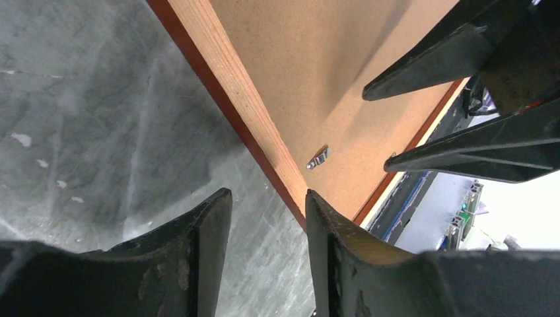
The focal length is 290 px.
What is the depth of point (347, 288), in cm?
6.2
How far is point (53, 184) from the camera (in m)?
0.107
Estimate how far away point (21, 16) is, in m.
0.086
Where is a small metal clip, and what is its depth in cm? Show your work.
Pixel: (319, 158)
Edges: (308, 170), (330, 148)
Apparent span = sqrt((330 - 308)**2 + (170 - 148)**2) = 31 px
Real span ~ 2.3 cm
Distance = focal length * real span / apparent span = 290 * 2.3 / 31 = 21.5 cm
